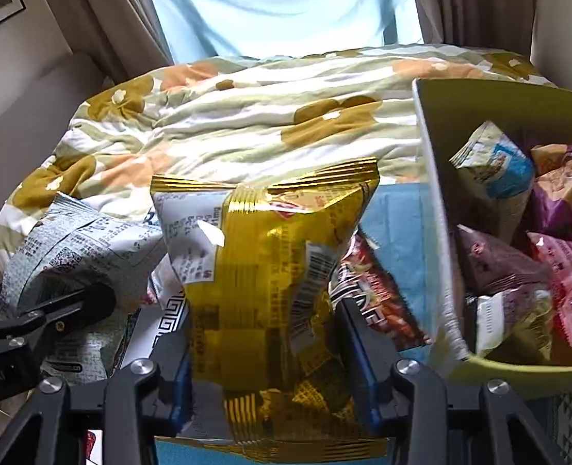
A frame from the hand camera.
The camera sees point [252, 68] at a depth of 1044 mm.
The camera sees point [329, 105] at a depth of 820 mm.
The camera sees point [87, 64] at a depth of 1169 mm.
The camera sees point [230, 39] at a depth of 1306 mm.
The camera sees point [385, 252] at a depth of 318 mm.
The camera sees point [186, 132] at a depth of 946 mm.
